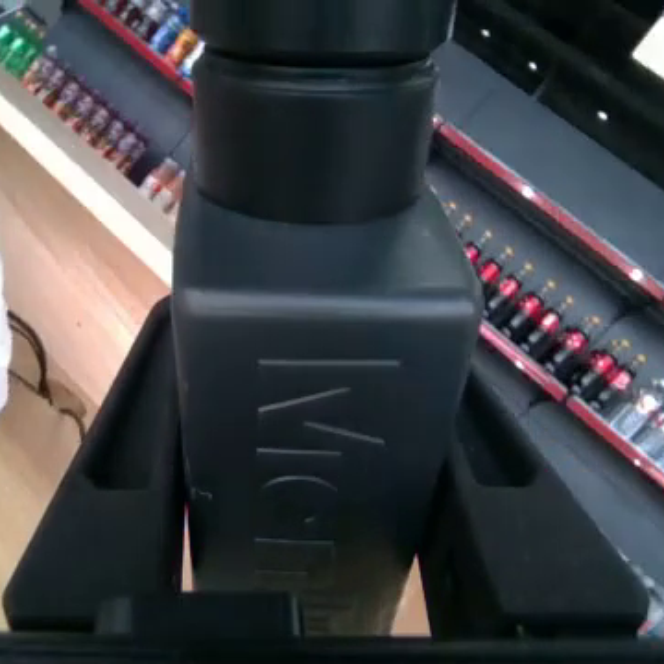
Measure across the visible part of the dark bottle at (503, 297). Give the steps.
Physical span ≈ 21.4 cm
Opposite edges: (488, 321), (528, 262)
Apparent span = √((528 − 488)² + (321 − 262)²) = 71 px
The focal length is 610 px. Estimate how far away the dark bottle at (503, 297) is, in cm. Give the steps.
Distance = focal length × physical span / apparent span = 610 × 21.4 / 71 = 183.9 cm
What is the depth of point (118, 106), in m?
2.01
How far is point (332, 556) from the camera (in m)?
0.09
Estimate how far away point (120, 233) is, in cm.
44.7
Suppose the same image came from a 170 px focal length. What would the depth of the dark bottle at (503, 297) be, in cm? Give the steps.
Distance = focal length × physical span / apparent span = 170 × 21.4 / 71 = 51.2 cm
